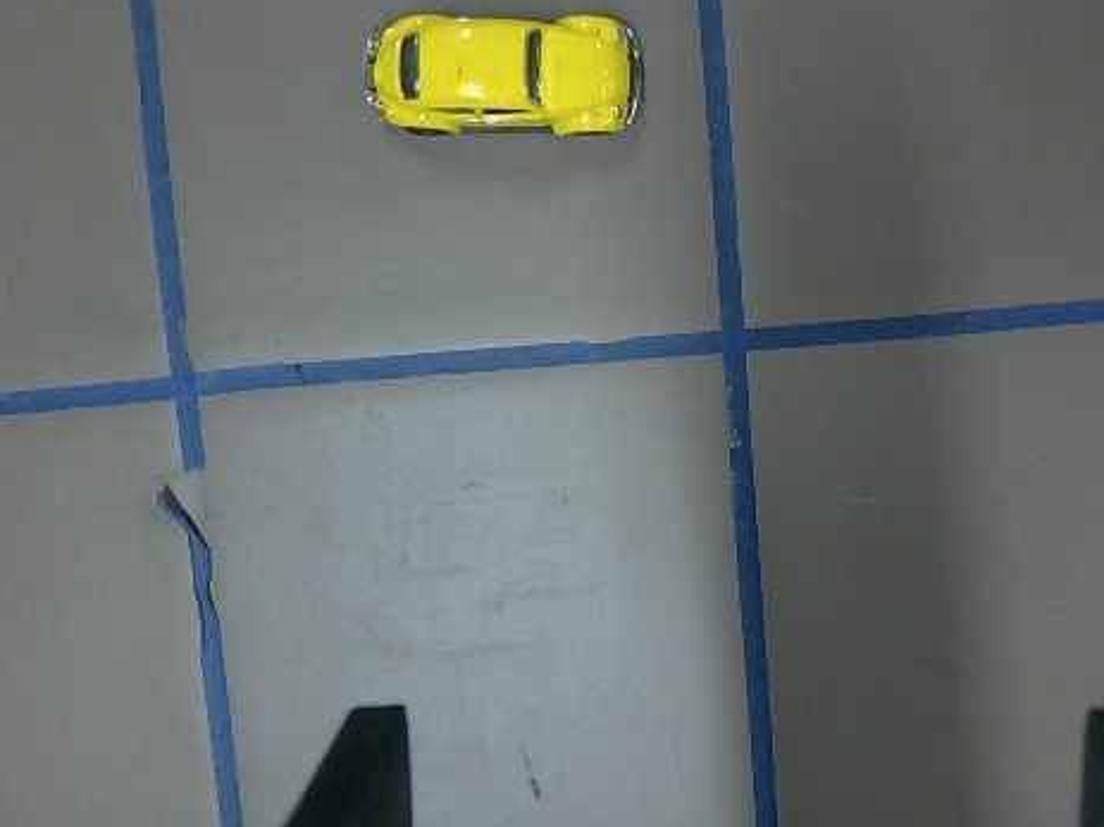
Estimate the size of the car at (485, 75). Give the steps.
Actual size ≈ 11.3 cm
Edge pixels: (368, 75), (640, 75)
Size in pixels = 640 - 368 = 272 px
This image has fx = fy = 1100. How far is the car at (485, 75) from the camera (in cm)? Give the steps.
Depth = focal length × actual size / size in pixels = 1100 × 11.3 / 272 = 45.7 cm
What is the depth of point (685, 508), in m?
0.49
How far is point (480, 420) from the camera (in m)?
0.48
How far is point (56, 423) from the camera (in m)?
0.49
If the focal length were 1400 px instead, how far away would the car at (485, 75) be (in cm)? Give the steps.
Depth = focal length × actual size / size in pixels = 1400 × 11.3 / 272 = 58.2 cm
